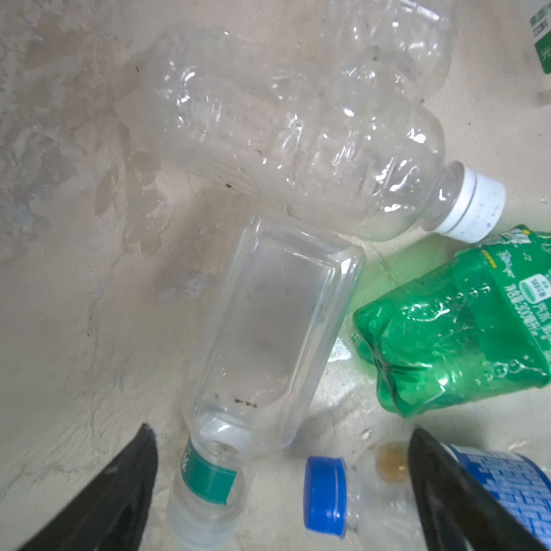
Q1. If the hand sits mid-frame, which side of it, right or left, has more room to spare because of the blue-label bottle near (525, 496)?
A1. left

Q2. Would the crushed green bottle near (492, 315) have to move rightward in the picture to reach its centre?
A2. no

